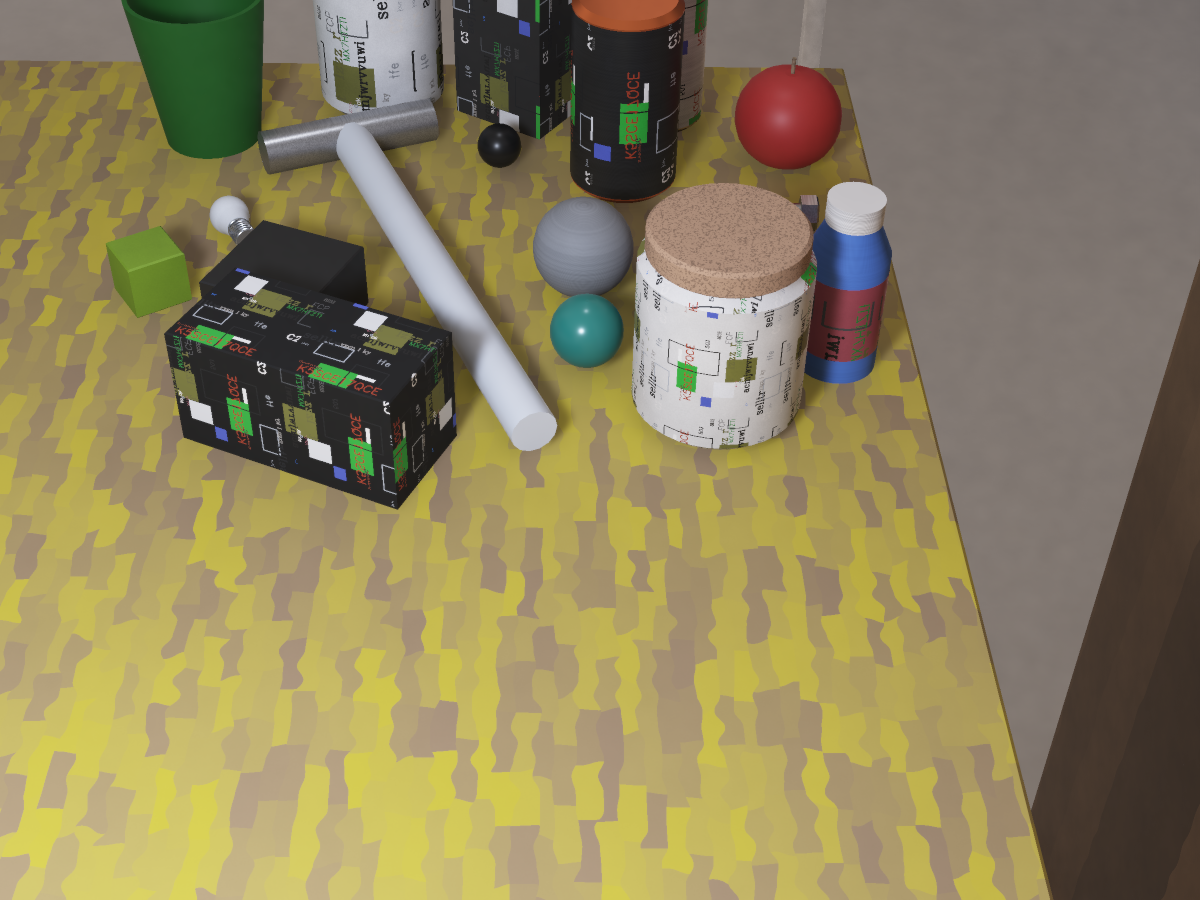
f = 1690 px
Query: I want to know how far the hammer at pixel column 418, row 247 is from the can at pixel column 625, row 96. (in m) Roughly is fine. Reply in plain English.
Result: In the real scene, the hammer at pixel column 418, row 247 and the can at pixel column 625, row 96 are separated by 0.15 meters, point to point.
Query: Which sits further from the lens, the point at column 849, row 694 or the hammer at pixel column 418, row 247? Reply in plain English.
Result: Measured from the camera, the farther of the hammer at pixel column 418, row 247 and the point at column 849, row 694 is the hammer at pixel column 418, row 247.
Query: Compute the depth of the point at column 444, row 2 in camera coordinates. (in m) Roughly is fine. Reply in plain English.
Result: Seen from the camera, the point at column 444, row 2 lies at a depth of 3.18 meters.
